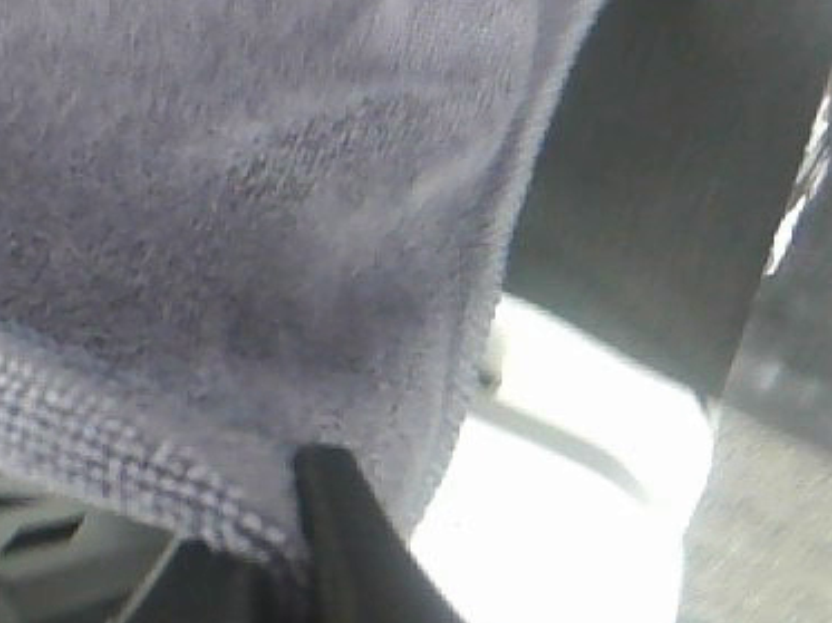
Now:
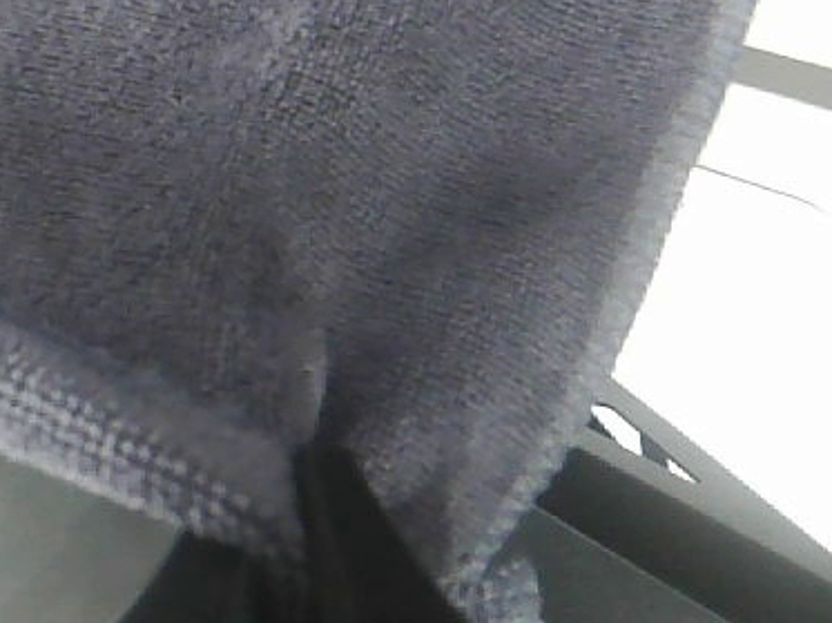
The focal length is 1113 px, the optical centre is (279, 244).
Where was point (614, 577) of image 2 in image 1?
out of view
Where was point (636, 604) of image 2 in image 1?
out of view
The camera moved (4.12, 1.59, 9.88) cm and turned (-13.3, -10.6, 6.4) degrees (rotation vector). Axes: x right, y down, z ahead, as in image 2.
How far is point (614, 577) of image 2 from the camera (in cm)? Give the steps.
Match in image 1: out of view, so can't triangulate
Estimated depth ~ 26.3 cm
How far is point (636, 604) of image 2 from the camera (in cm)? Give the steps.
Match in image 1: out of view, so can't triangulate
Estimated depth ~ 26.0 cm
